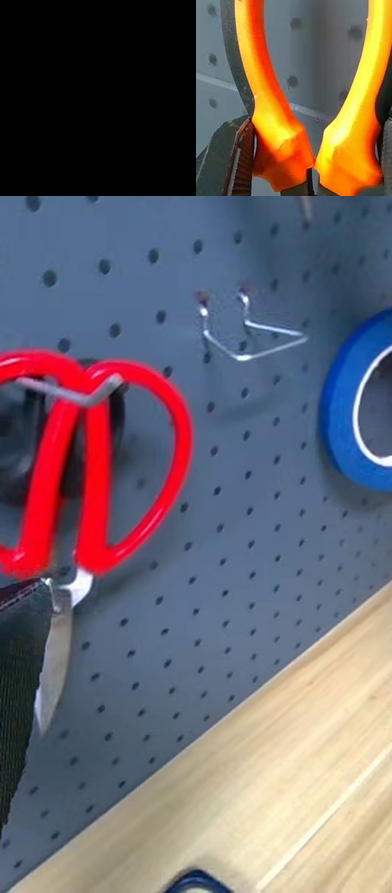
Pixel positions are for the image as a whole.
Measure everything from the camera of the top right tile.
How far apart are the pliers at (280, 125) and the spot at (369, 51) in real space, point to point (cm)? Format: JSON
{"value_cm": 3.2}

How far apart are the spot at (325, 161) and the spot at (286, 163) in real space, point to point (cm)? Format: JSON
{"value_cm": 1.1}

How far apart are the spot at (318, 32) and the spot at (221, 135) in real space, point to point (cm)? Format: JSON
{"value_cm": 6.0}

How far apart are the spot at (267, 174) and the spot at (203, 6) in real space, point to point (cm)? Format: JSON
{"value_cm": 9.2}

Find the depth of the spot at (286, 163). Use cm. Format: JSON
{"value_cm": 8.9}

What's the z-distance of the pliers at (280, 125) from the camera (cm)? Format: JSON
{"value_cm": 8.7}

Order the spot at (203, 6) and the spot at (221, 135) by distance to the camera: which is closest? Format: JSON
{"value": "spot at (221, 135)"}

